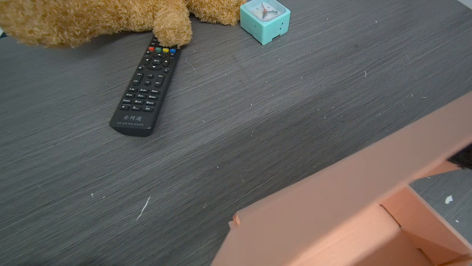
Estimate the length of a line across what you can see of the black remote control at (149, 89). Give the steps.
Real span: about 4.7 cm
Opposite edges: (130, 81), (164, 96)
Apparent span = sqrt((164 - 130)^2 + (96 - 81)^2) = 37 px
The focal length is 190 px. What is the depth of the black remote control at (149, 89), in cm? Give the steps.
Distance = focal length * real span / apparent span = 190 * 4.7 / 37 = 24.1 cm
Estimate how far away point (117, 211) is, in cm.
19.5
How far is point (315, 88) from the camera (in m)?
0.28
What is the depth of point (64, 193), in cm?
19.9
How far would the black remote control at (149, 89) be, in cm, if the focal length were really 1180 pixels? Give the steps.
Distance = focal length * real span / apparent span = 1180 * 4.7 / 37 = 149.9 cm
